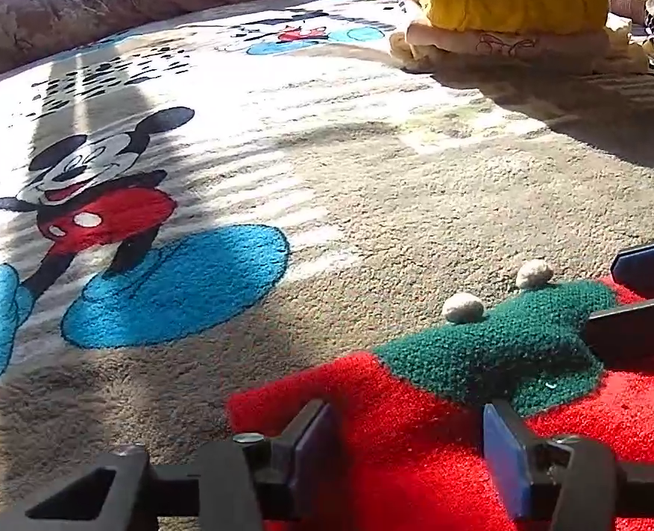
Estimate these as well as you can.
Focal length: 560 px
Prompt: farther from camera: the spot at pixel x=467, y=459 or the spot at pixel x=230, y=20? Reply in plain English.
Response: The spot at pixel x=230, y=20.

Prompt: How far from the camera would you say the spot at pixel x=174, y=10 is? Round it. Reply in plain English.
Response: Maybe 123 centimeters.

Prompt: Kindly provide the distance between the spot at pixel x=174, y=10 and the spot at pixel x=576, y=185. Round it. Reply in plain English.
Response: Best guess: 122 centimeters.

Prompt: How far does the camera sit from the spot at pixel x=174, y=373? Round it. Reply in plain English.
Response: Estimated at 20 centimeters.

